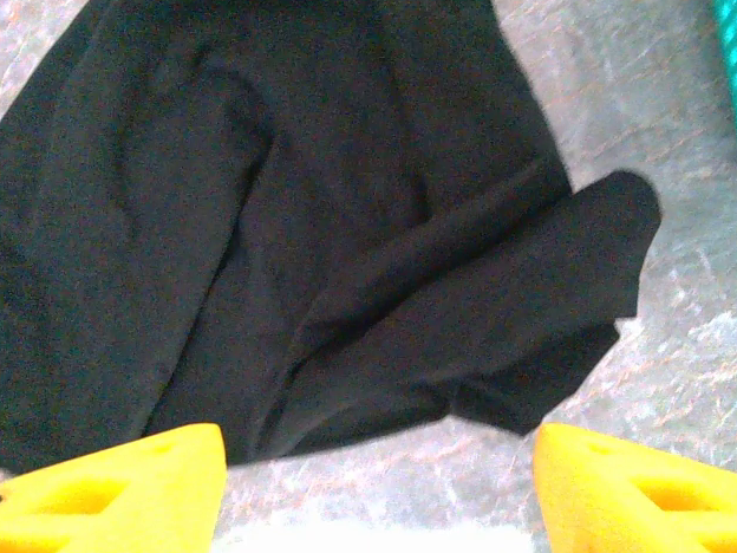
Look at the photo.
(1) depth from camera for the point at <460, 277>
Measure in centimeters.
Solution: 19.9 centimeters
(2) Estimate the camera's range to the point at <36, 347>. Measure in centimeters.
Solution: 29.5 centimeters
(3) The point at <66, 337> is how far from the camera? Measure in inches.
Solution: 11.5 inches
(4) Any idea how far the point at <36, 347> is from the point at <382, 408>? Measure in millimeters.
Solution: 229 millimeters
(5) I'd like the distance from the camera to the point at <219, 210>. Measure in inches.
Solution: 10.6 inches
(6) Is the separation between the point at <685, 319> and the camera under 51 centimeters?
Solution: Yep
